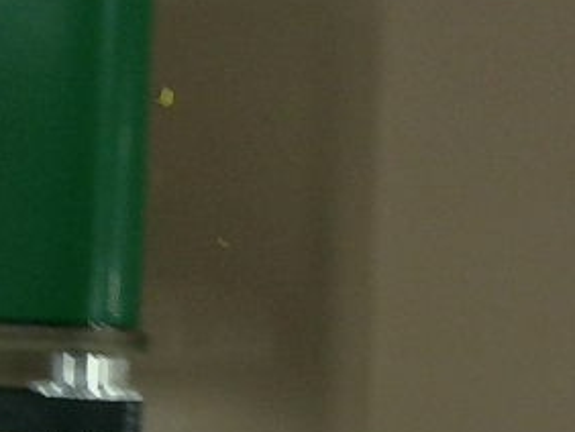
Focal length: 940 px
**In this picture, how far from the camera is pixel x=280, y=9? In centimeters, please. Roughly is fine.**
Roughly 30 cm.

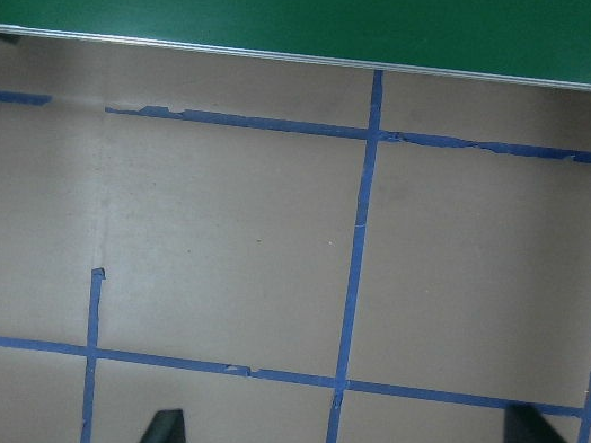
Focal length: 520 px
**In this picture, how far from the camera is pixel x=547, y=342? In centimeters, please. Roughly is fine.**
Roughly 49 cm.

